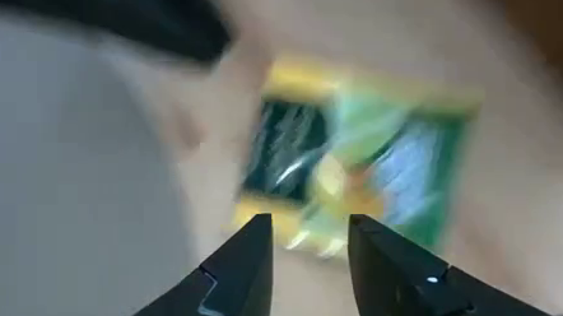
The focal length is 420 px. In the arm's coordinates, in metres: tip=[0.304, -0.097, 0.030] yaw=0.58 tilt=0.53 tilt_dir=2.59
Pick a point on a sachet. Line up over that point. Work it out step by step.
Sachet: at (364, 175)
Spot straight below the gripper: (334, 233)
Offset right in the image ≈ 0.011 m
Offset up in the image ≈ 0.020 m
Image right, in the arm's axes = (cos(yaw), sin(yaw)) = (cos(0.58), sin(0.58)) = (0.836, 0.548)
Image up, in the arm's axes = (-sin(yaw), cos(yaw)) = (-0.548, 0.836)
Move = offset right · image right + offset up · image up = 0.011 · (0.836, 0.548) + 0.020 · (-0.548, 0.836) = (-0.002, 0.023) m
Target = tip + move = (0.304, -0.097) + (-0.002, 0.023) = (0.302, -0.074) m
Length of the move = √((-0.002)² + 0.023²) = 0.023 m
Lined up before moving (within 0.02 m)? 0.023 ≥ 0.02, so no
